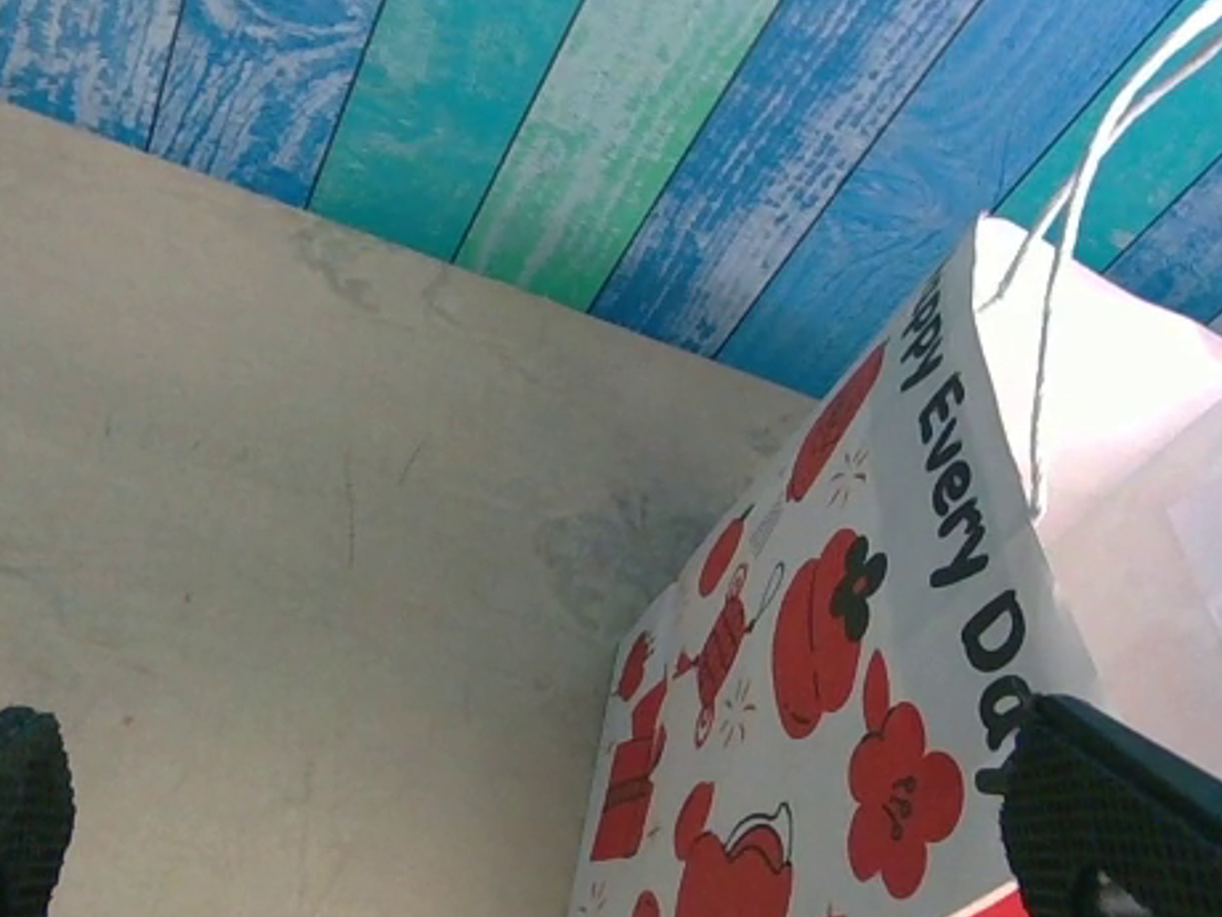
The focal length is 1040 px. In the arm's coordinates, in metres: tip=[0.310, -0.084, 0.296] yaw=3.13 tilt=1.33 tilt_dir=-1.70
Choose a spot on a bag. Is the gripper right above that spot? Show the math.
Bag: pixel (819, 697)
Spot straight below the gripper: below the image
Offset right in the image ~ 0.132 m
Offset up in the image ~ 0.100 m
Image right, in the arm's axes = (cos(yaw), sin(yaw)) = (cos(3.13), sin(3.13)) = (-1.000, 0.012)
Image up, in the arm's axes = (-sin(yaw), cos(yaw)) = (-0.012, -1.000)
Move = offset right * image right + offset up * image up = 0.132 * (-1.000, 0.012) + 0.100 * (-0.012, -1.000) = (-0.133, -0.098) m
New position = tip + move = (0.310, -0.084) + (-0.133, -0.098) = (0.177, -0.182) m
Length of the move = sqrt((-0.133)**2 + (-0.098)**2) = 0.165 m
Lined up (within 0.02 m)? 0.165 >= 0.02, so no
